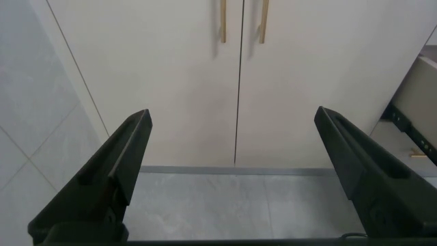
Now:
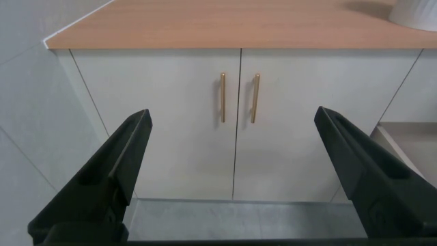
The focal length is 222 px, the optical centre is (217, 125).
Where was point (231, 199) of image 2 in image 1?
[233, 166]
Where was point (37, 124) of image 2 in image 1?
out of view
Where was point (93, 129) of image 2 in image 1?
[59, 62]
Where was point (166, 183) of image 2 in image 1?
[154, 144]
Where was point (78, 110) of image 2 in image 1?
[36, 27]
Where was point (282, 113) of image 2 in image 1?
[299, 33]
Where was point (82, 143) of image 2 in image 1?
[42, 73]
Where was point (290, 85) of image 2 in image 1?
out of view
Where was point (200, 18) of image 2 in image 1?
out of view
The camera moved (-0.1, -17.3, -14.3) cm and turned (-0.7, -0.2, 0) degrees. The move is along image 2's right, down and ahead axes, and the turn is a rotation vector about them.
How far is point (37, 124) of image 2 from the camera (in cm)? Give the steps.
Match in image 1: out of view, so can't triangulate
Depth ≈ 48.1 cm
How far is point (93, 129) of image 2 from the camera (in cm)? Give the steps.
Match in image 1: (59, 62)
Lens distortion: small
Without the rotation = (59, 62) rotated by (0.7, 0.2, 0) degrees = (60, 59)
Shift in y = 59 - 129 = -70 px
Pixels from centre = 59 - 125 = -66 px
Depth = (focal length * move down - pixels from centre * move ahead) / shift = (222 * (-17.3) - (-66) * (-14.3)) / (-70) = (-3840.6 - 943.8) / (-70) = -4784.4 / (-70) = 68.3 cm
